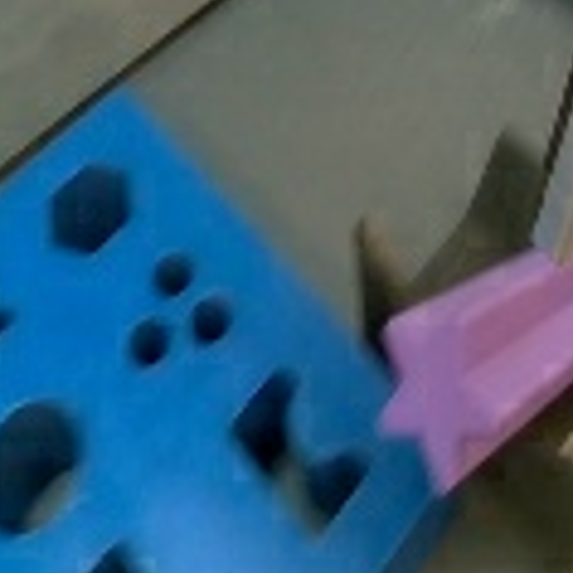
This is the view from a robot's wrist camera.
Of the spot at pixel column 298, row 570 and the spot at pixel column 167, row 114, the shallower in depth is the spot at pixel column 298, row 570.
Of the spot at pixel column 352, row 395 and the spot at pixel column 80, row 196, the camera is farther from the spot at pixel column 80, row 196.
The spot at pixel column 371, row 235 sits 12.4 in from the camera.
